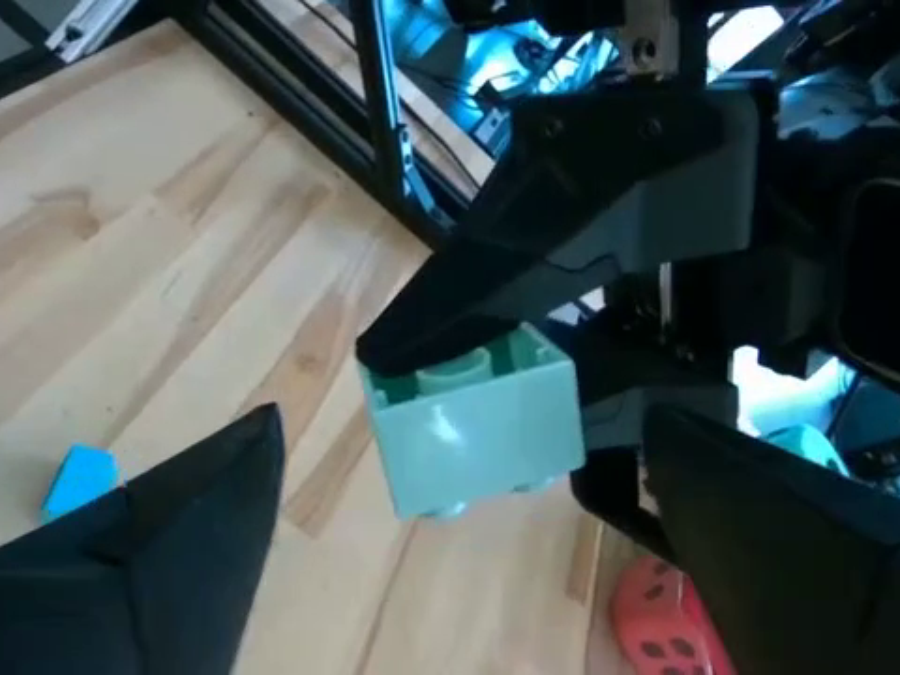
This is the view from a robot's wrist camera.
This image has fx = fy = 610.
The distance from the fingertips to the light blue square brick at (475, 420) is 16 millimeters.
